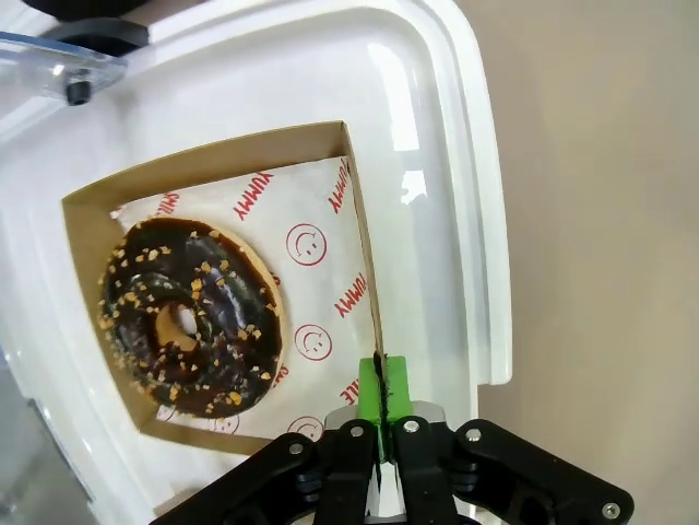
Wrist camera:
pixel (622, 118) distance from lens (cm)	16
pixel (126, 65) depth value (cm)	14
pixel (362, 418) / pixel (558, 94) distance (cm)	17
estimated depth of pixel (534, 174) (cm)	17
